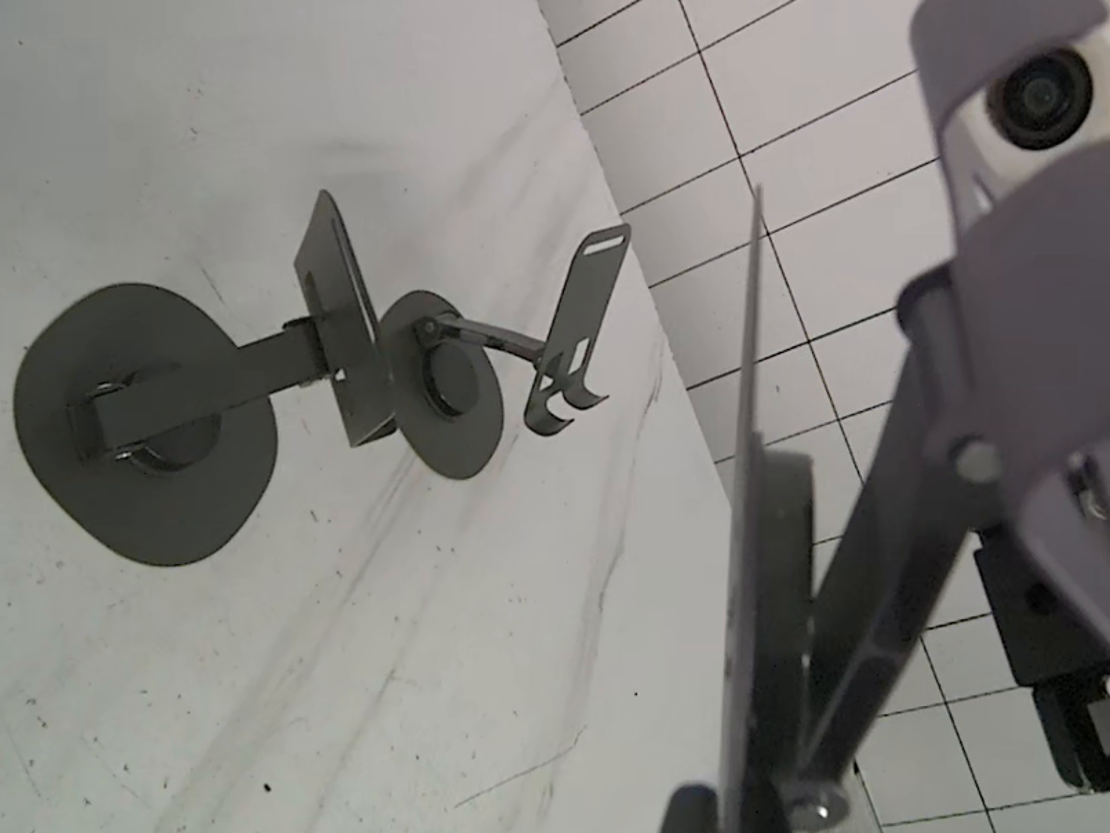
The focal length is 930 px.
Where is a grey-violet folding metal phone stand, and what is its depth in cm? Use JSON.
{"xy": [145, 422], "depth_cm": 26.9}
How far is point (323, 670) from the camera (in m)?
0.319
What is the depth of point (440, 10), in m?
0.554
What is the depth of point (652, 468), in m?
0.604
